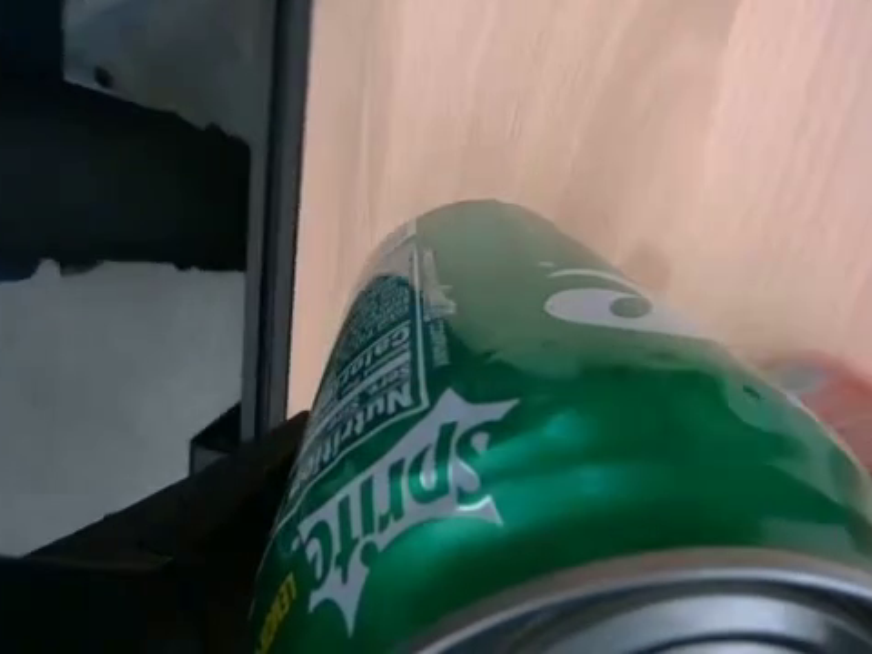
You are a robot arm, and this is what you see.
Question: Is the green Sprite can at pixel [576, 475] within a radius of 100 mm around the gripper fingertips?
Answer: Yes.

